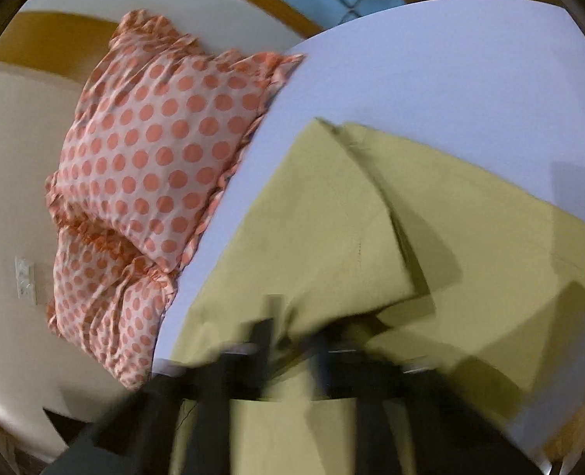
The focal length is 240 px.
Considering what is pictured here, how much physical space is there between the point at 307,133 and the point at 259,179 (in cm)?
8.9

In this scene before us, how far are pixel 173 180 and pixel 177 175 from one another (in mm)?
10

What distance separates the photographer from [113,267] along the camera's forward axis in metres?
0.460

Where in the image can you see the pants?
[370,229]

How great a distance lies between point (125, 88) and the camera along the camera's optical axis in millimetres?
269

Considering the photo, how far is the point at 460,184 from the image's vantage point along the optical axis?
0.283 ft

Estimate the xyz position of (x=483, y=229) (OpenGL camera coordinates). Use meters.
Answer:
(0.077, 0.003, -0.074)

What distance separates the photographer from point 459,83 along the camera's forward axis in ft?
0.315

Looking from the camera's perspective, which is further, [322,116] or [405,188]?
[322,116]

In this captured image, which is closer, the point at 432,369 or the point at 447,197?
the point at 432,369

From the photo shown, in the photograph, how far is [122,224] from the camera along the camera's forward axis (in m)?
0.345

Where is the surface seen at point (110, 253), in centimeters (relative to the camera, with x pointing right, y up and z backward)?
(-44.3, -3.8, -45.8)

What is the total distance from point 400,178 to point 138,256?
0.605 metres

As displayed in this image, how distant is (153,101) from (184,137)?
9.1 cm

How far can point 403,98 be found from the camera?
130 millimetres

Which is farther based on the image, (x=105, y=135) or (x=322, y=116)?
(x=105, y=135)

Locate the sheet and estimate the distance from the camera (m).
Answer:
(447,78), 0.103 m

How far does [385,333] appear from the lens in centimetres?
9.5

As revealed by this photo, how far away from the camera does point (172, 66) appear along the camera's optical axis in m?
0.280
